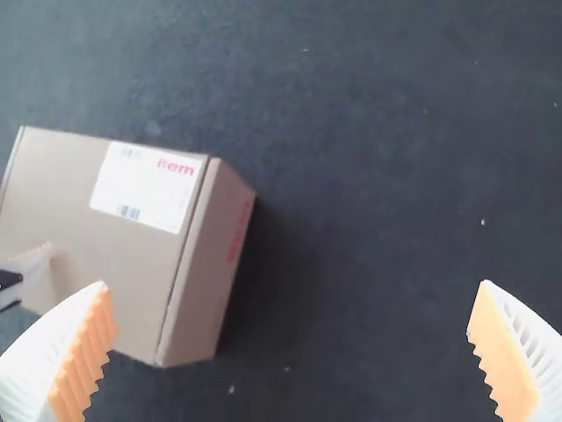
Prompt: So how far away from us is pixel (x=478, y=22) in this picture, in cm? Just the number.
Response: 36.0

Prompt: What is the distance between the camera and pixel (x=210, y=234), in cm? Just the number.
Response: 28.9

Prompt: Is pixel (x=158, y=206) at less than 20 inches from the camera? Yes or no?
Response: yes

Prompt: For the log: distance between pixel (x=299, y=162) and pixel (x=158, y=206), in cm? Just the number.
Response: 12.5

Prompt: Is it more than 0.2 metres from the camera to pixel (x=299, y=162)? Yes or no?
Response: yes

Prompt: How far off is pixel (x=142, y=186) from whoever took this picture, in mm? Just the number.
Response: 280

